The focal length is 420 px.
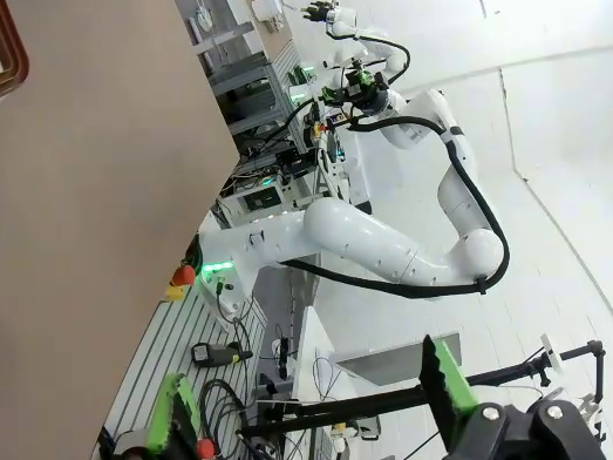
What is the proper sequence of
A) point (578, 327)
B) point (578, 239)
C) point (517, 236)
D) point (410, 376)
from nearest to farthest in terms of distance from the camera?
point (410, 376) < point (578, 327) < point (578, 239) < point (517, 236)

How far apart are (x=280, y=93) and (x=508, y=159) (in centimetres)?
260.4

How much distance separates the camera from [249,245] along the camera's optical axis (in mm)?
990

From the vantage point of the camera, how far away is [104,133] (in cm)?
55.7

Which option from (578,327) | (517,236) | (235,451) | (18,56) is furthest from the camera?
(517,236)

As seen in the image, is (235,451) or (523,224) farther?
(523,224)

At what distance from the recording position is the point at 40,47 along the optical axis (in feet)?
1.436

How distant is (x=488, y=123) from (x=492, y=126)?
0.169 feet

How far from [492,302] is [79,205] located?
2767 mm

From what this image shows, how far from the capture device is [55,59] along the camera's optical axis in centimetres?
46.6

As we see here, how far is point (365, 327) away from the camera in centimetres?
302.9

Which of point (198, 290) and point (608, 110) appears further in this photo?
point (608, 110)

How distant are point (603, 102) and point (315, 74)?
9.029 feet

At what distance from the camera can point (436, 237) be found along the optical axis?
3.462m

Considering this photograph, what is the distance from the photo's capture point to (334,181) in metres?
2.798

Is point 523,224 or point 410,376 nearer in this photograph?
point 410,376

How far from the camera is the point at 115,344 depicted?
486 millimetres

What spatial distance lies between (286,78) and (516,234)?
214.0cm

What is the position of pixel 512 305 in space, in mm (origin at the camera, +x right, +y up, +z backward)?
(1391, -497, -2586)

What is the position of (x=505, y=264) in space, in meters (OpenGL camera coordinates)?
(0.425, -0.070, -0.832)

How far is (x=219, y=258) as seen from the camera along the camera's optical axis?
99.6 centimetres

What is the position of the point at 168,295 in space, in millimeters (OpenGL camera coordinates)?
(-275, -126, -800)

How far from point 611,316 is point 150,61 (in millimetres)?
2741
